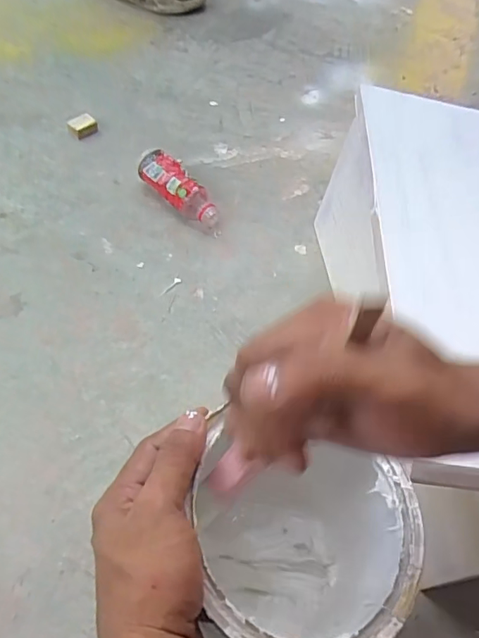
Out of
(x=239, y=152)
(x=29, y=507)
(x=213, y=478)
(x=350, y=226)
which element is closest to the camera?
(x=213, y=478)

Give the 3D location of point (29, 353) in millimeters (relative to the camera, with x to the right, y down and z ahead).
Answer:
(-248, 41, 599)

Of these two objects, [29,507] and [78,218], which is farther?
[78,218]

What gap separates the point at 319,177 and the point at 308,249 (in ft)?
0.524

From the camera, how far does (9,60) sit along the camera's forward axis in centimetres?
90.8

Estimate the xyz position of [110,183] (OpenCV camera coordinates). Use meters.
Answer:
(-0.196, -0.205, 0.764)

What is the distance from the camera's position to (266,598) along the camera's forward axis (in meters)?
0.423

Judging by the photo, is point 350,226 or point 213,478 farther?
point 350,226

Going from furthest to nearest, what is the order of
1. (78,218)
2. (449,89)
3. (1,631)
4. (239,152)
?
1. (449,89)
2. (239,152)
3. (78,218)
4. (1,631)

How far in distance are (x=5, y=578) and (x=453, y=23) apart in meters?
1.291

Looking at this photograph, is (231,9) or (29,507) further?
(231,9)

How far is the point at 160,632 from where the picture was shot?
236 mm

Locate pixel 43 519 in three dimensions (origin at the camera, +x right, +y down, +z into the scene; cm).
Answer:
(-19.3, 19.7, 49.8)

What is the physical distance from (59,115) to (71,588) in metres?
0.706

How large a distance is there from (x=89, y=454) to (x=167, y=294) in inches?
8.80

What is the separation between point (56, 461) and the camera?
0.532 m

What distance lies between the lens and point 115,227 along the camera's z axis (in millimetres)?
712

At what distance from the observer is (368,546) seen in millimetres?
374

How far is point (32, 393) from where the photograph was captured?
1.872 ft

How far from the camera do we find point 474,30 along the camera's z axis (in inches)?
43.37

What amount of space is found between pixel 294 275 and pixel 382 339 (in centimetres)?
47.9

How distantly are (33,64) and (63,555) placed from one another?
827 millimetres

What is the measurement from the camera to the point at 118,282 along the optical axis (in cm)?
66.6
